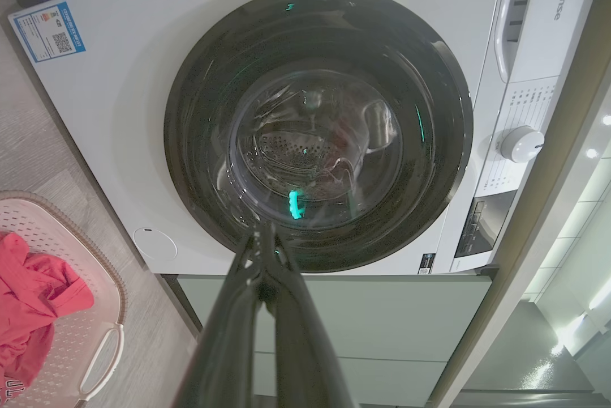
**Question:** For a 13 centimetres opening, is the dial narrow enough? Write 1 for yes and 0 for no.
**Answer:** 1

